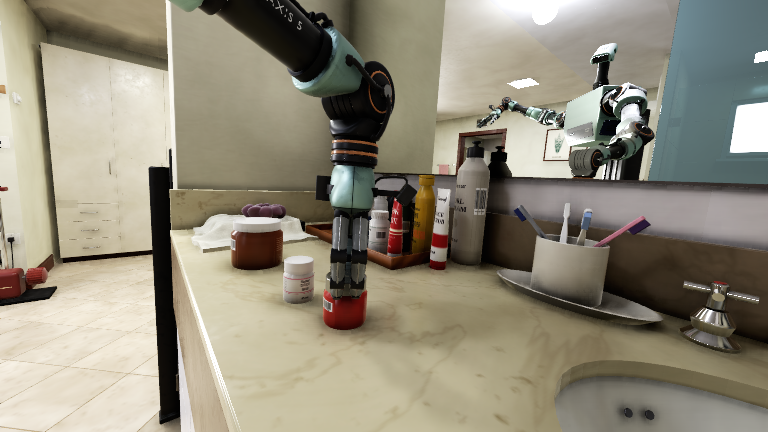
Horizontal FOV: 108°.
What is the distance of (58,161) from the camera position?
272.7 cm

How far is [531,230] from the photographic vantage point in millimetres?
618

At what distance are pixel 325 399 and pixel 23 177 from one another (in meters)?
3.496

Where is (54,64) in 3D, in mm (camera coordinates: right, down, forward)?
(-3080, -1416, 2630)

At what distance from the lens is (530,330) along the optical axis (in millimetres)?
383

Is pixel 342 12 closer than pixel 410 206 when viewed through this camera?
No

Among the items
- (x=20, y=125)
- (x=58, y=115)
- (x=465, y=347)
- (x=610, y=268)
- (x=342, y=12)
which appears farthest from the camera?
(x=58, y=115)

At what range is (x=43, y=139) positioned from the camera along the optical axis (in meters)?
2.717

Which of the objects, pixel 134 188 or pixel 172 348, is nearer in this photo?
pixel 172 348

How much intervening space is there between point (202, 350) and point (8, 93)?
3.243m

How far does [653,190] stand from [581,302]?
23.3cm

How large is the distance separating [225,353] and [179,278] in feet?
1.451

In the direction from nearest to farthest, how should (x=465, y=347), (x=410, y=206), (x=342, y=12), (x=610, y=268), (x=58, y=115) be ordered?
(x=465, y=347) < (x=610, y=268) < (x=410, y=206) < (x=342, y=12) < (x=58, y=115)

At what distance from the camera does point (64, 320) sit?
6.078 feet

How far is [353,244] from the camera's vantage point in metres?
0.323

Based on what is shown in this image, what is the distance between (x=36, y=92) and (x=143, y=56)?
1.197m

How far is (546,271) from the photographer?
1.580 feet

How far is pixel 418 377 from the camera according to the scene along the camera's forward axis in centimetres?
27.9

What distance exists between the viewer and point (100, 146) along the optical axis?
289.3 centimetres

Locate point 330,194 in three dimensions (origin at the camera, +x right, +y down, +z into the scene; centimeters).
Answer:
(-6.6, -2.6, 34.5)

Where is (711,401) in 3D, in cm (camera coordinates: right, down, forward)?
(36.1, 20.5, 31.1)

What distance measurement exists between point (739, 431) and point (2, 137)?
3737 mm

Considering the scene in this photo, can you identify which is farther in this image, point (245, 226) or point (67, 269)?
point (67, 269)
